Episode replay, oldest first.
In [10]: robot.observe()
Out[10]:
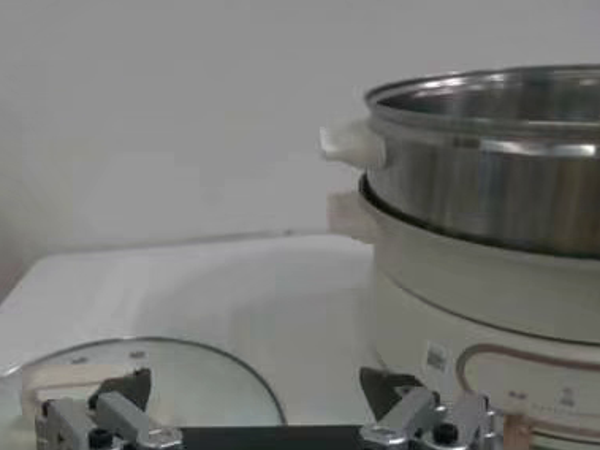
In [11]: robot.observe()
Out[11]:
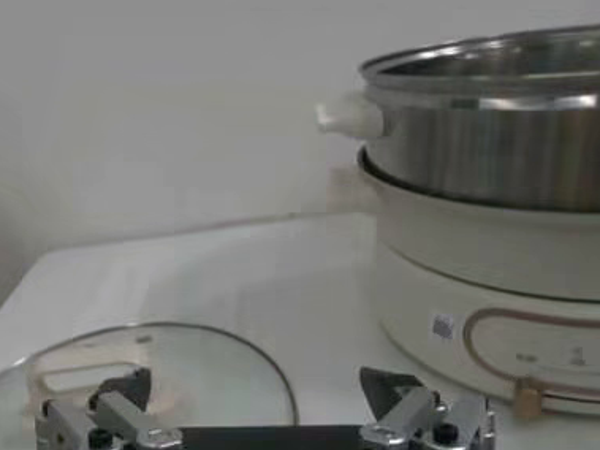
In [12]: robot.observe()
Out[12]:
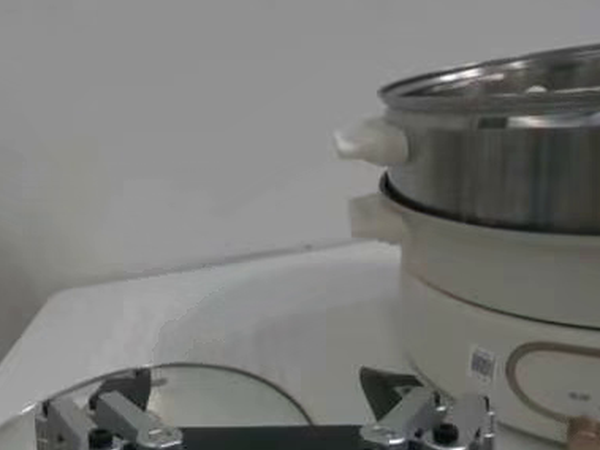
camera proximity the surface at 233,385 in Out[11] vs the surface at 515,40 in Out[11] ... The surface at 233,385 in Out[11]
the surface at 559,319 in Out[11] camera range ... 325 mm
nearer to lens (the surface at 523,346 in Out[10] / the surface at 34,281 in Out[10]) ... The surface at 523,346 in Out[10]
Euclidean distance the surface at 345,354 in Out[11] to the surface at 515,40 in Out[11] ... 321 mm
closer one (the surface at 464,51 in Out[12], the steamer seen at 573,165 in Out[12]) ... The steamer seen at 573,165 in Out[12]
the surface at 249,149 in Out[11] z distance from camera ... 704 mm
